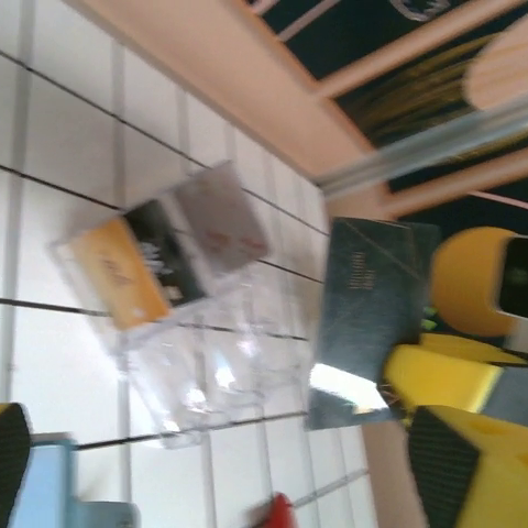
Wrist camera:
Operator: In the camera view, does sliding the dark card seen at 363,303 away from the tan card seen at 113,273 mean moving it right or left?
Robot: Right
Operator: If sunlight bounced off a mirror at the tan card seen at 113,273 and landed on the dark card seen at 363,303, which way in the frame would the reflected light travel, left or right?
Robot: Right
Operator: If the dark card seen at 363,303 were picked up and set down right beside the tan card seen at 113,273, would it have moved mostly away from the camera or toward the camera?
Robot: Away from the camera
Operator: Would the tan card seen at 113,273 need a longer hook than the dark card seen at 363,303 to pull it in to the camera?
Robot: Yes
